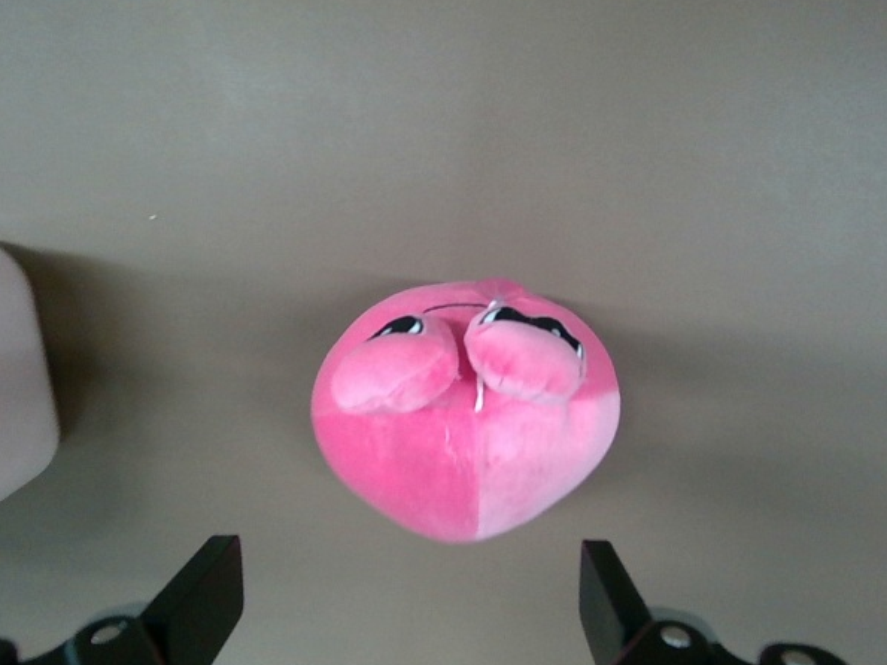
Relative to the camera, the box at pixel x=5, y=385 sits at a depth of sixteen inches.
From the fingertips, the distance to the toy at pixel x=467, y=418 comes to five inches.
Measured against the claw, the box at pixel x=5, y=385 lies left.
